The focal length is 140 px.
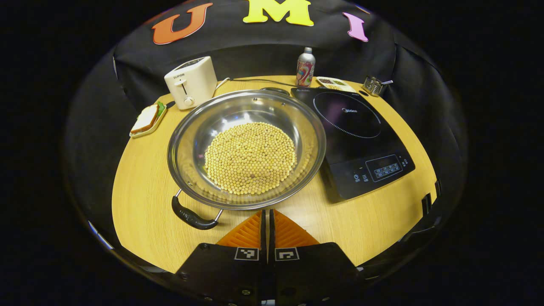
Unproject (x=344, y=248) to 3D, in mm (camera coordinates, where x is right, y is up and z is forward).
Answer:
(124, -182, 153)

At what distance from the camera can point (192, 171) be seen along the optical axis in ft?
0.660

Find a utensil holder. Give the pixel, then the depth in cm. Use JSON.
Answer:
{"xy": [374, 85], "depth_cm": 39.6}

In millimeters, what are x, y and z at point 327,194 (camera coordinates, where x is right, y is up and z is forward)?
(99, -78, 217)

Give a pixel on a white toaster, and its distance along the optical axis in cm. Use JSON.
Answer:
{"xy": [191, 83], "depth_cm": 28.2}

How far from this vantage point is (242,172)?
23.1 centimetres

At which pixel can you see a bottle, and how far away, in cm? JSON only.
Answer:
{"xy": [304, 67], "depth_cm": 35.9}

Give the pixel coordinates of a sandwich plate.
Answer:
(146, 120)

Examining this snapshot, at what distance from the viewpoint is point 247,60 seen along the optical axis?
0.452m

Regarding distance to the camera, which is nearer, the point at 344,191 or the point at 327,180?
the point at 344,191

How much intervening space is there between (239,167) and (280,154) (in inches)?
3.18

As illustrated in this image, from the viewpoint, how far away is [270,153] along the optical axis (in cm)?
25.2

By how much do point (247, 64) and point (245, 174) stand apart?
1.793ft

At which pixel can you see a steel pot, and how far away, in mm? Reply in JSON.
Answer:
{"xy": [194, 128], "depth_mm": 236}

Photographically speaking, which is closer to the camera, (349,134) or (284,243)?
(284,243)

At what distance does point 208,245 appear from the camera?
6.6cm

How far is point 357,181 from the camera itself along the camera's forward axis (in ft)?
0.588

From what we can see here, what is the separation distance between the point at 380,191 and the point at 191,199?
1.243ft

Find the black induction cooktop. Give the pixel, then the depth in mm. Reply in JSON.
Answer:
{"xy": [347, 114], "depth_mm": 271}

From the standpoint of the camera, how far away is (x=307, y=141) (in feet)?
0.745

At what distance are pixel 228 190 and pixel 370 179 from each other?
0.237 meters

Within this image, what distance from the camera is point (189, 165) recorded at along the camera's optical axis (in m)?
0.205

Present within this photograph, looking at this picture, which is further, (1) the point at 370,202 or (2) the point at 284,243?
(1) the point at 370,202
